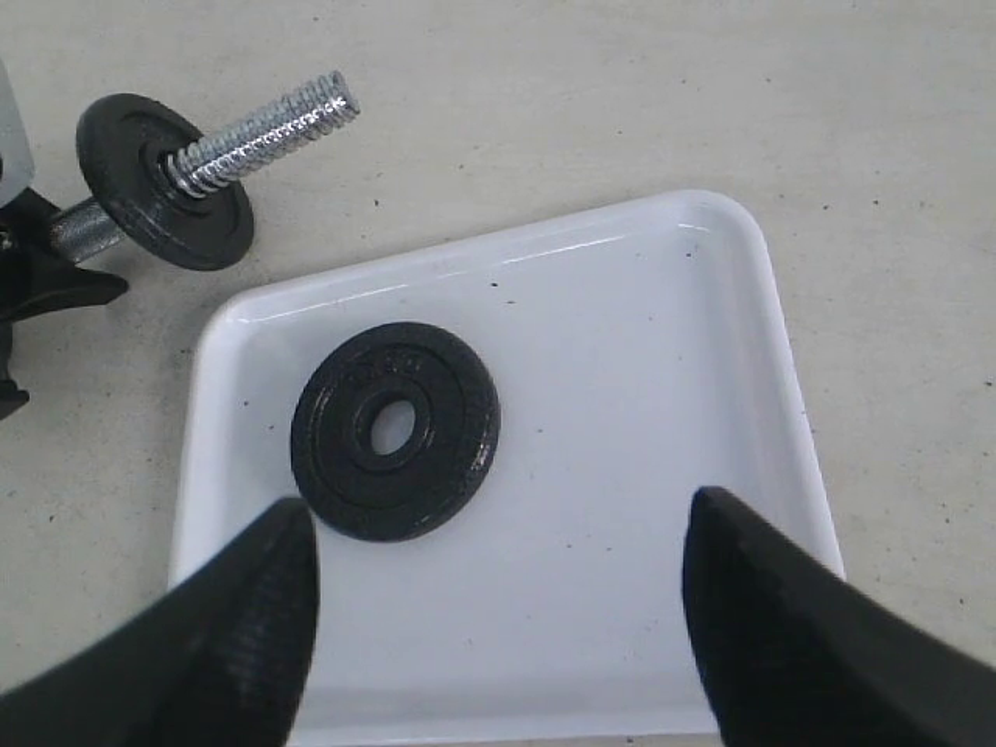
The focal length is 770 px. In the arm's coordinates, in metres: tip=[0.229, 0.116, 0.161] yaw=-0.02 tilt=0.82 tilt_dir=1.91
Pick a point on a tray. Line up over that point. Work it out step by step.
Tray: at (624, 322)
Where the gripper would land: (656, 620)
Offset right in the image ~ -0.005 m
Offset up in the image ~ 0.113 m
Image right, in the arm's axes = (cos(yaw), sin(yaw)) = (cos(-0.02), sin(-0.02)) = (1.000, -0.020)
Image up, in the arm's axes = (-sin(yaw), cos(yaw)) = (0.020, 1.000)
Move = offset right * image right + offset up * image up = -0.005 * (1.000, -0.020) + 0.113 * (0.020, 1.000) = (-0.003, 0.113) m
New position = tip + move = (0.229, 0.116) + (-0.003, 0.113) = (0.226, 0.229) m
Length of the move = sqrt((-0.003)**2 + 0.113**2) = 0.113 m
Lined up to begin with (within 0.02 m)? 0.113 >= 0.02, so no
